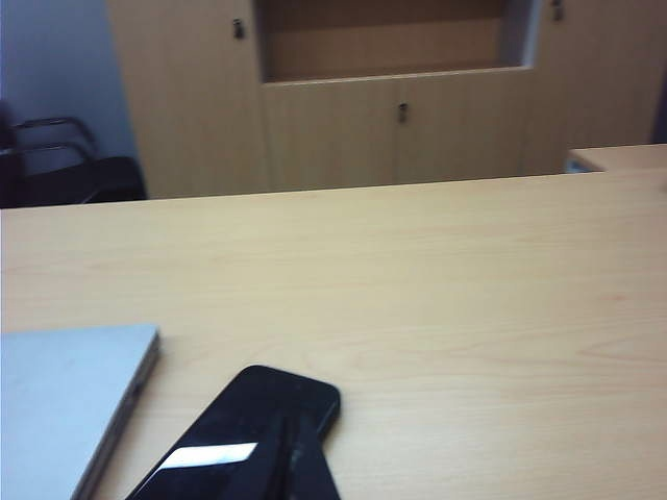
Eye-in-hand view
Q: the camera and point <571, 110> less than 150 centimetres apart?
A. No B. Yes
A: A
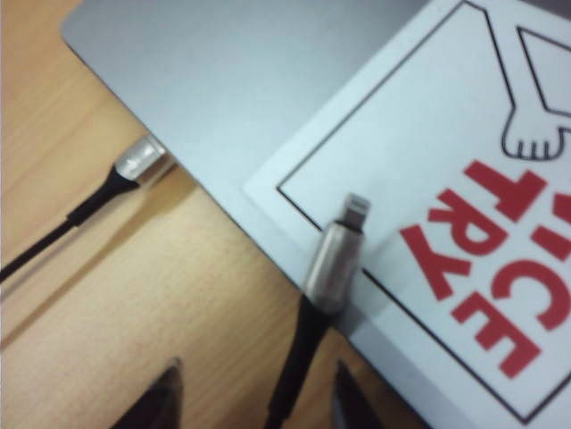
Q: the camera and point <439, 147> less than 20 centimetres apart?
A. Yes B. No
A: A
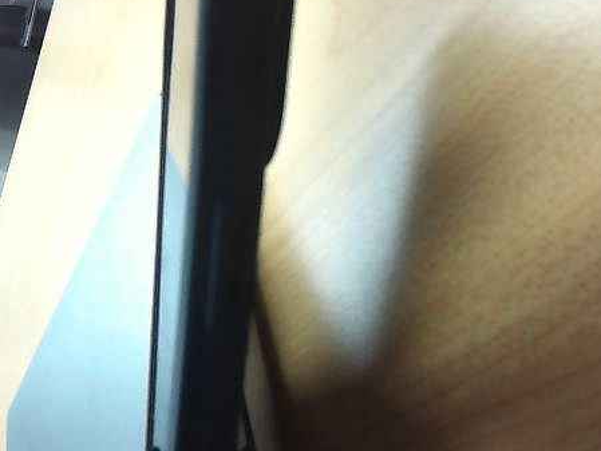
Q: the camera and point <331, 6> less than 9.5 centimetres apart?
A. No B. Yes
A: A
